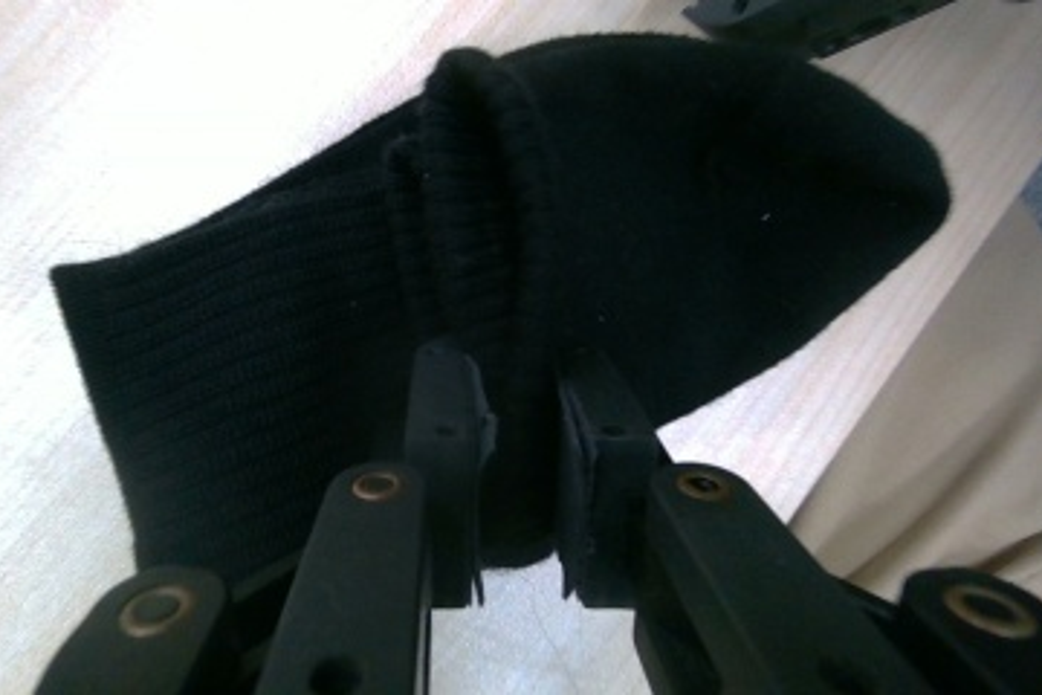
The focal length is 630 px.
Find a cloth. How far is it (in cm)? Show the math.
Position in the image: (638, 195)
Edge pixels: (129, 506), (866, 99)
Size in pixels = √((866 − 129)² + (506 − 99)²) = 842 px
Physical size ≈ 13.7 cm
Depth = focal length × physical size ÷ size in pixels = 630 × 13.7 ÷ 842 = 10.3 cm
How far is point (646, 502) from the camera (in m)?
0.072
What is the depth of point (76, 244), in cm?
11.3
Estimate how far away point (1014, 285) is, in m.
0.235
